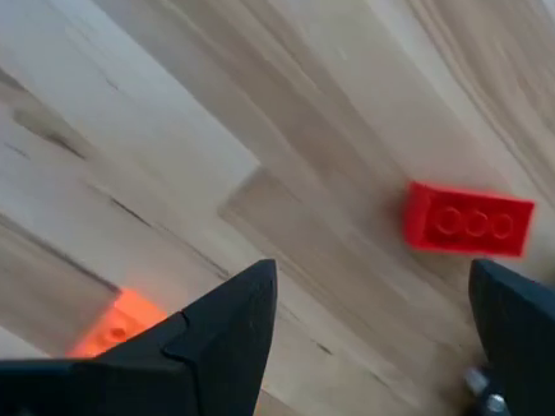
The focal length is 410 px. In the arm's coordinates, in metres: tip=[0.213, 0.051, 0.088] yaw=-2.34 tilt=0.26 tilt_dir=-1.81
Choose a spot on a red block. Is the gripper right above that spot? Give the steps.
Red block: at (459, 221)
Going straight down, the gripper lands at: (312, 196)
Error right in the picture ≈ 0.073 m
Error up in the picture ≈ -0.013 m
Picture right, in the arm's axes = (cos(yaw), sin(yaw)) = (cos(-2.34), sin(-2.34)) = (-0.696, -0.718)
Picture up, in the arm's axes = (-sin(yaw), cos(yaw)) = (0.718, -0.696)
Move = error right × picture right + error up × picture up = 0.073 × (-0.696, -0.718) + (-0.013) × (0.718, -0.696) = (-0.060, -0.043) m
New position = tip + move = (0.213, 0.051) + (-0.060, -0.043) = (0.153, 0.008) m
Distance to move = √((-0.060)² + (-0.043)²) = 0.074 m
Lined up (within 0.02 m)? 0.074 ≥ 0.02, so no
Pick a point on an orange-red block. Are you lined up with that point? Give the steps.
Orange-red block: at (133, 314)
Going straight down, the gripper lands at: (312, 196)
Error right in the picture ≈ -0.087 m
Error up in the picture ≈ -0.054 m
Picture right, in the arm's axes = (cos(yaw), sin(yaw)) = (cos(-2.34), sin(-2.34)) = (-0.696, -0.718)
Picture up, in the arm's axes = (-sin(yaw), cos(yaw)) = (0.718, -0.696)
Move = error right × picture right + error up × picture up = -0.087 × (-0.696, -0.718) + (-0.054) × (0.718, -0.696) = (0.022, 0.100) m
New position = tip + move = (0.213, 0.051) + (0.022, 0.100) = (0.235, 0.151) m
Distance to move = √(0.022² + 0.100²) = 0.102 m
Lined up (within 0.02 m)? 0.102 ≥ 0.02, so no
